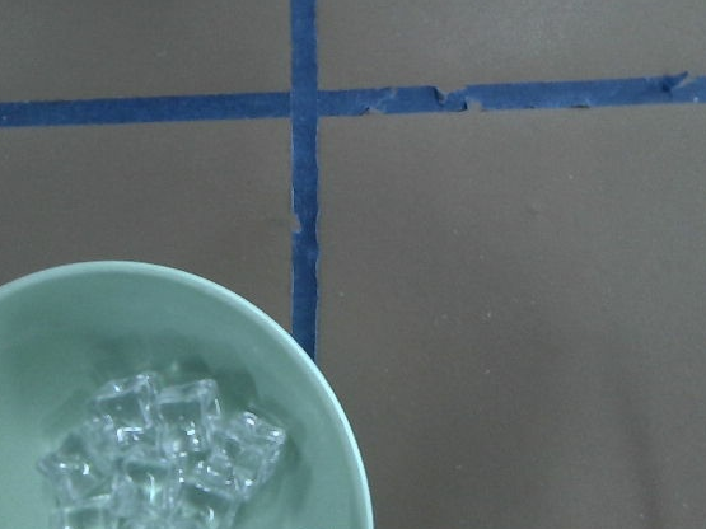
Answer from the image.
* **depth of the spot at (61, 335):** 7 inches
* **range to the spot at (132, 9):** 9 inches
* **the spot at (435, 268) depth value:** 8 inches
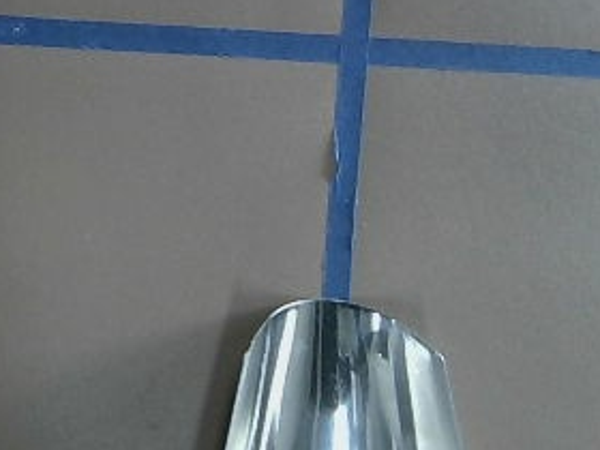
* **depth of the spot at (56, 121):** 13 inches
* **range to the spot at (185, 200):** 14 inches
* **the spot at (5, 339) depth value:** 14 inches
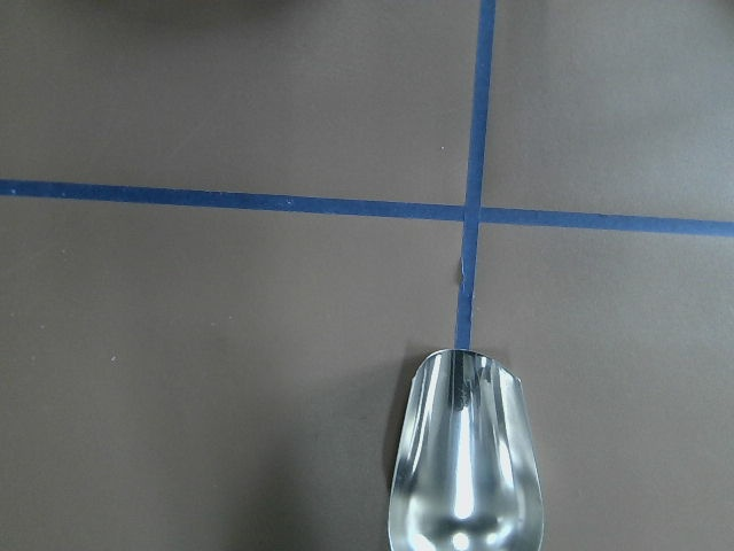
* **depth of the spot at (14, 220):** 13 inches
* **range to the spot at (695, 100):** 14 inches
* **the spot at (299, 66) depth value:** 13 inches
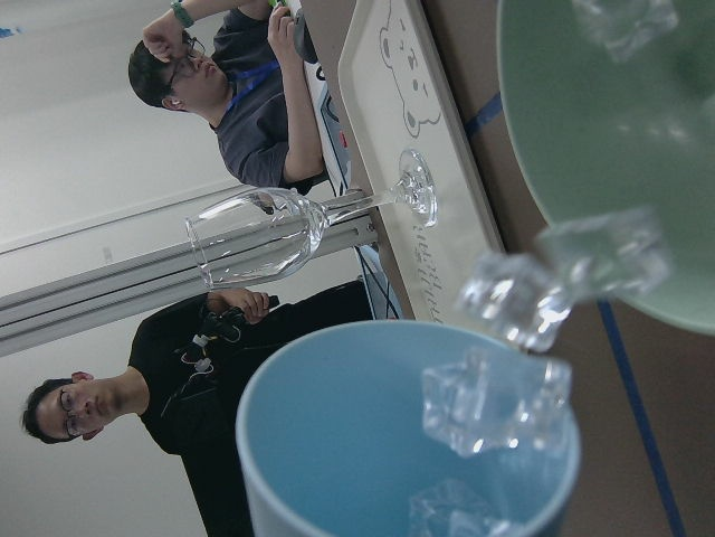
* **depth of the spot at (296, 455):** 6 inches
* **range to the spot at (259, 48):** 55 inches
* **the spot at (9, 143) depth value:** 93 inches
